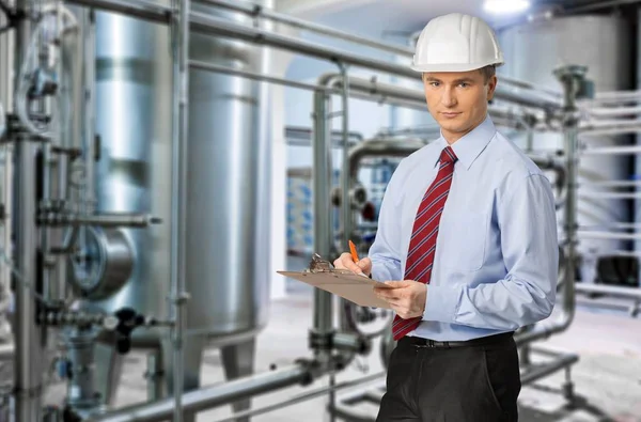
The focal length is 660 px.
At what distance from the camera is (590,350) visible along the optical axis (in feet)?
12.2

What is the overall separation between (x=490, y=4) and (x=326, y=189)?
1.61 m

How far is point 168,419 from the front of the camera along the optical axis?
1.74m

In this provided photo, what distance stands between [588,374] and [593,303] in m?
2.11

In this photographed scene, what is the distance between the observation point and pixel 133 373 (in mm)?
3207

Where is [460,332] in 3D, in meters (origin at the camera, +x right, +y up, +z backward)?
(0.15, -0.13, -0.73)

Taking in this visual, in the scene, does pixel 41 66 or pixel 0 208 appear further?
pixel 0 208

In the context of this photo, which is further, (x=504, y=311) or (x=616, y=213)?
(x=616, y=213)

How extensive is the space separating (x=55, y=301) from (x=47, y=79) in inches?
21.0

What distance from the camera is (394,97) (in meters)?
2.49

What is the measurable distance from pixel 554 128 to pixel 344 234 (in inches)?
57.1

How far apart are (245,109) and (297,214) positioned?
684 cm

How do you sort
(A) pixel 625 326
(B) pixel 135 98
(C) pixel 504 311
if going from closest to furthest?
(C) pixel 504 311 → (B) pixel 135 98 → (A) pixel 625 326

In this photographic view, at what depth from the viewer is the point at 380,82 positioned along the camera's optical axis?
2467 millimetres

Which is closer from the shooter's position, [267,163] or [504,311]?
[504,311]

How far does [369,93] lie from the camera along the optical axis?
2453 mm

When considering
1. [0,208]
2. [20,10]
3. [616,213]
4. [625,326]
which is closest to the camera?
[20,10]

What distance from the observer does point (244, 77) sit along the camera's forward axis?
2021mm

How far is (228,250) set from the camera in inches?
79.6

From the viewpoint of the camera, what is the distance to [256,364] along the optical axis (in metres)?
3.41

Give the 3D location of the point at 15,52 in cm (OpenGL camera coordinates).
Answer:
(-74, 38, -161)

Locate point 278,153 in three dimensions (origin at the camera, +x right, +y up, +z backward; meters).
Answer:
(-0.36, 0.50, -5.70)

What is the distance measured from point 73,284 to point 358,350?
0.88 m
